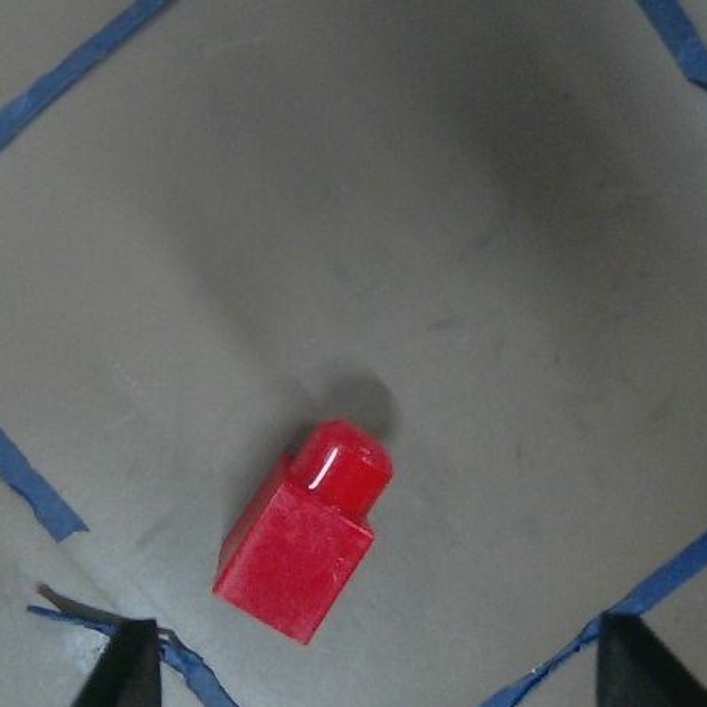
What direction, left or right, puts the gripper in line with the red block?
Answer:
Left.
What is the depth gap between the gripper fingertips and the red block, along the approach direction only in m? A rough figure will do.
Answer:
0.04 meters.
